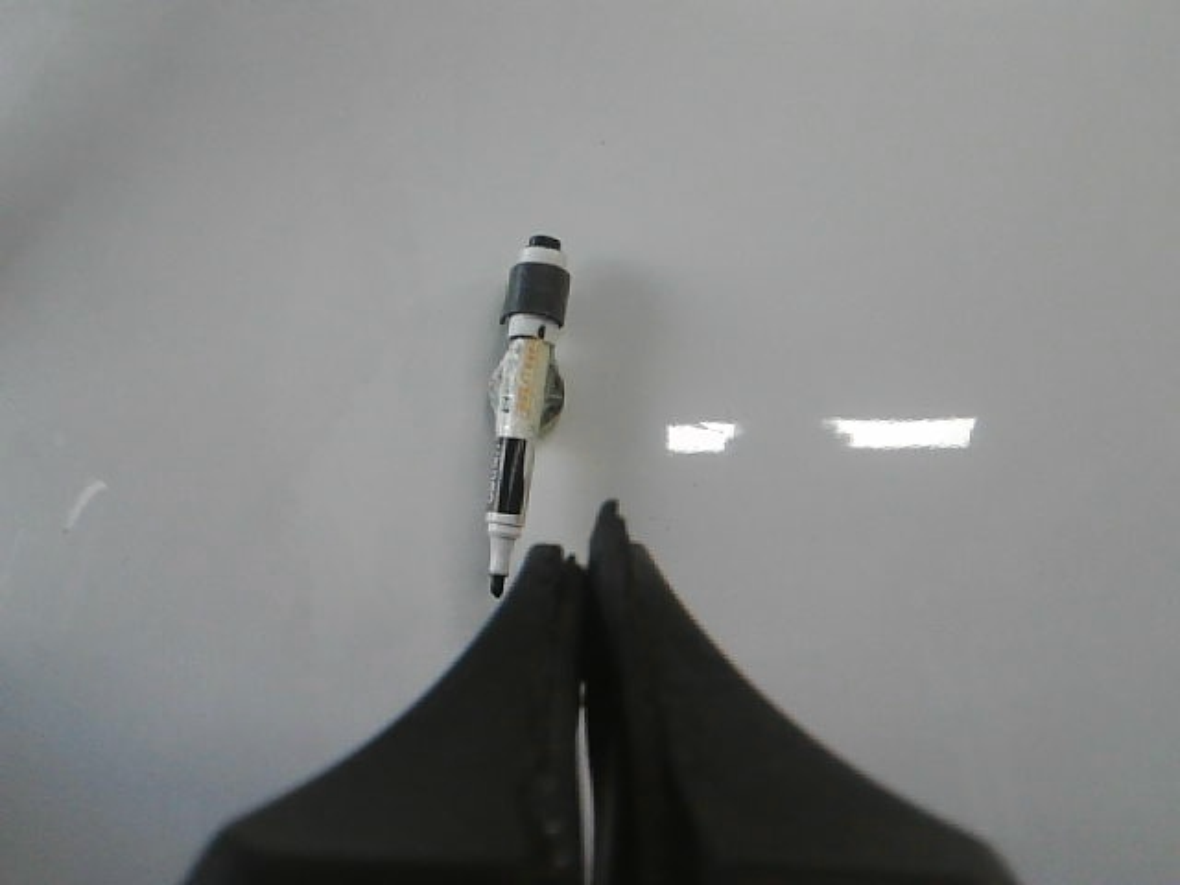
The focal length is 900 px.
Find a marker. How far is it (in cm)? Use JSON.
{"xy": [519, 415], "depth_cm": 34.0}
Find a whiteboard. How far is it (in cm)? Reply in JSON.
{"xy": [922, 222], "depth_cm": 37.9}
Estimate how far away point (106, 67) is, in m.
0.39
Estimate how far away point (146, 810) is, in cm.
35.1
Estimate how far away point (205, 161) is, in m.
0.38
